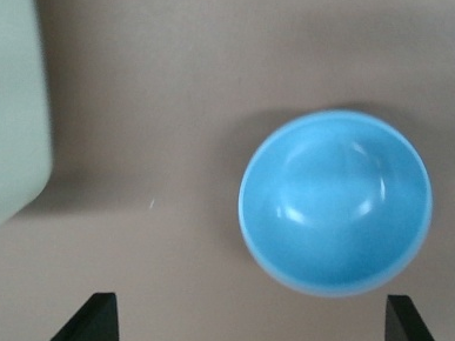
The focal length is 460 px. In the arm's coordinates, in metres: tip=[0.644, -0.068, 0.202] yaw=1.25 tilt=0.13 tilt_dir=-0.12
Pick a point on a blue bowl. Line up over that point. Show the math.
Blue bowl: pixel (338, 198)
Spot straight below the gripper: (259, 185)
Error right in the picture ≈ 0.059 m
Error up in the picture ≈ -0.015 m
Picture right, in the arm's axes = (cos(yaw), sin(yaw)) = (cos(1.25), sin(1.25)) = (0.315, 0.949)
Picture up, in the arm's axes = (-sin(yaw), cos(yaw)) = (-0.949, 0.315)
Move = error right × picture right + error up × picture up = 0.059 × (0.315, 0.949) + (-0.015) × (-0.949, 0.315) = (0.033, 0.051) m
New position = tip + move = (0.644, -0.068) + (0.033, 0.051) = (0.677, -0.017) m
Length of the move = √(0.033² + 0.051²) = 0.061 m
Lined up already (within 0.02 m)? 0.061 ≥ 0.02, so no
